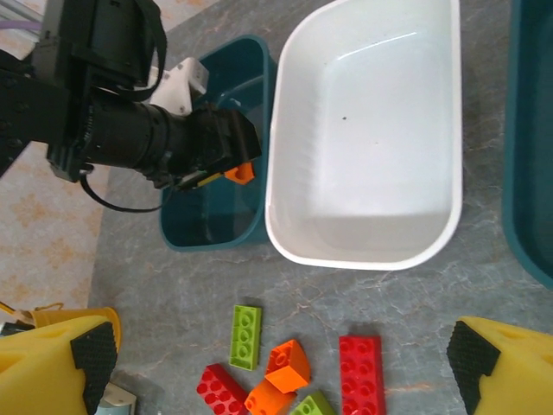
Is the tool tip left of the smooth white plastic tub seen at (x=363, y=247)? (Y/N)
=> Y
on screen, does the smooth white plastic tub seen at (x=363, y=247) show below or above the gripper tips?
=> above
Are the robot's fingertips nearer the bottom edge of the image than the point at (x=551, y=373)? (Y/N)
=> N
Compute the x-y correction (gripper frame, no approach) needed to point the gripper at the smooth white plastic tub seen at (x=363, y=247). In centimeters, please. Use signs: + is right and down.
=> [7.7, 10.1]
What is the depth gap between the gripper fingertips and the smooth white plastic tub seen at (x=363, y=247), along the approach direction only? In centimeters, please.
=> 19.7
